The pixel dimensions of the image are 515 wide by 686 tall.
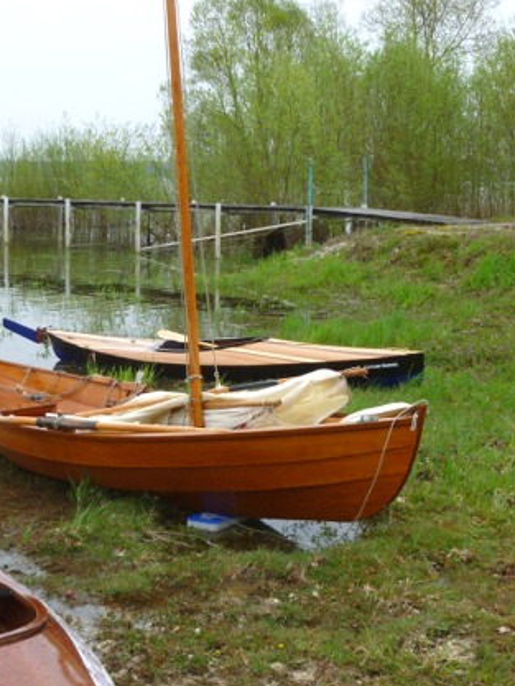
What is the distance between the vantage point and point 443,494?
7.53 metres

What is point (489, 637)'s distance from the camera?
5317 mm

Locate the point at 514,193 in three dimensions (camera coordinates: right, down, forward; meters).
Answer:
(6.83, -4.00, 28.55)

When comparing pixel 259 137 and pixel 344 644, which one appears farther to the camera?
pixel 259 137

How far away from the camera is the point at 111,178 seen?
36.9 meters

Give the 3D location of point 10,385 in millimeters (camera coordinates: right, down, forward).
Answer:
(-2444, 424, 10377)

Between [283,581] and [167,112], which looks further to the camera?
[167,112]

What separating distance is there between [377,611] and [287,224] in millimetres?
23819

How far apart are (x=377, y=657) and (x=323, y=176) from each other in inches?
1018

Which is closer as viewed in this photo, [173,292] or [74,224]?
[173,292]

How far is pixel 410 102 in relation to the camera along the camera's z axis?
28683 millimetres

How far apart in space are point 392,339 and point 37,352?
492 cm

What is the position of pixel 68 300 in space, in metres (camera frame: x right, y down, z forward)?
(-3.80, -0.86, 21.08)

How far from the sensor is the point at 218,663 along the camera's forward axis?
5.14 metres

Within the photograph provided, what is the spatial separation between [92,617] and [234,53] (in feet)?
95.3

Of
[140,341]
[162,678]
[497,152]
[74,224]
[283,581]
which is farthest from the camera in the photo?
[74,224]

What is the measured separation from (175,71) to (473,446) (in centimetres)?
375

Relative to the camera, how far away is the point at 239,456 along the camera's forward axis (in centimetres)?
690

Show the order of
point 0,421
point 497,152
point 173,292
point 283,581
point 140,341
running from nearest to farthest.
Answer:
1. point 283,581
2. point 0,421
3. point 140,341
4. point 173,292
5. point 497,152

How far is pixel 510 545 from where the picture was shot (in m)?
6.53

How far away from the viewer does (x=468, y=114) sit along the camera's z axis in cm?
2868

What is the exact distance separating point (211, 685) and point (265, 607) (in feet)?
3.04

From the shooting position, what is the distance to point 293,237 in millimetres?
30417
